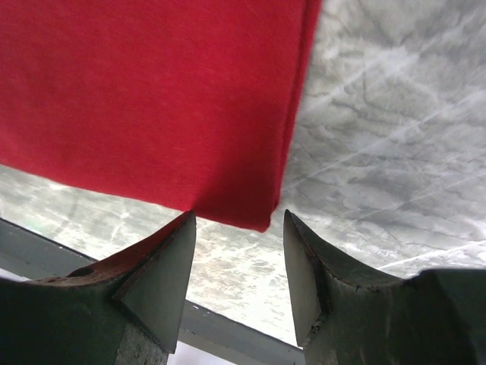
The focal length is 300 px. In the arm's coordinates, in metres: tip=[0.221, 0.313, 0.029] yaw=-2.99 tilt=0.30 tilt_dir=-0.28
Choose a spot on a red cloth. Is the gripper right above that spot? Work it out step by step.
Red cloth: at (159, 102)
Where the gripper would land: (243, 206)
Error right in the image ~ -0.037 m
Error up in the image ~ 0.053 m
Image right, in the arm's axes = (cos(yaw), sin(yaw)) = (cos(-2.99), sin(-2.99)) = (-0.989, -0.151)
Image up, in the arm's axes = (-sin(yaw), cos(yaw)) = (0.151, -0.989)
Move = error right * image right + error up * image up = -0.037 * (-0.989, -0.151) + 0.053 * (0.151, -0.989) = (0.045, -0.047) m
Target = tip + move = (0.221, 0.313) + (0.045, -0.047) = (0.266, 0.266) m
Length of the move = sqrt(0.045**2 + (-0.047)**2) = 0.065 m
Lined up (within 0.02 m)? 0.065 >= 0.02, so no
